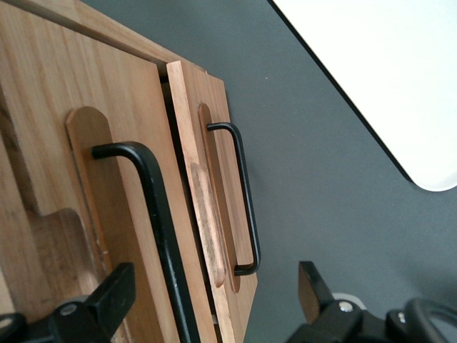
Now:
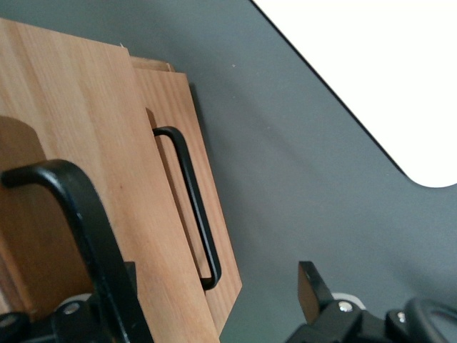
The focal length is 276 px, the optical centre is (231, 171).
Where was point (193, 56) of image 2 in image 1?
[229, 66]
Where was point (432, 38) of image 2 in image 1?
[434, 69]
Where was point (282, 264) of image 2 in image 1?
[295, 262]
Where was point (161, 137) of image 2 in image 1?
[216, 132]
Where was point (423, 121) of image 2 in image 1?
[425, 135]
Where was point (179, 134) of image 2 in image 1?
[237, 129]
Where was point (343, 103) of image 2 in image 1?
[361, 116]
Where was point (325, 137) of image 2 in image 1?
[344, 145]
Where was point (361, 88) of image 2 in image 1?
[377, 105]
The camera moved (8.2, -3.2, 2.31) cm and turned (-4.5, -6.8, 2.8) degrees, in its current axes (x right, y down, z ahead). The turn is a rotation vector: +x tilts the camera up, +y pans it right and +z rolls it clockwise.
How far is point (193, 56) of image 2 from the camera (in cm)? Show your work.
In image 1: (229, 66)
Lens distortion: small
Without the rotation = (229, 66) rotated by (4.5, 6.8, -2.8) degrees = (256, 39)
Parallax in x = 256 - 193 = 63 px
Pixels from centre = 256 - 231 = 25 px
Depth = (focal length * move right - pixels from centre * move ahead) / parallax = (276 * 8.2 - 25 * 2.31) / 63 = (2263.2 - 57.75) / 63 = 2205.45 / 63 = 35.0 cm
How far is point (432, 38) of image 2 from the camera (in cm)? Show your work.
In image 1: (434, 69)
Lens distortion: small
Without the rotation = (434, 69) rotated by (4.5, 6.8, -2.8) degrees = (492, 19)
Parallax in x = 492 - 432 = 60 px
Pixels from centre = 492 - 231 = 261 px
Depth = (focal length * move right - pixels from centre * move ahead) / parallax = (276 * 8.2 - 261 * 2.31) / 60 = (2263.2 - 602.91) / 60 = 1660.29 / 60 = 27.7 cm
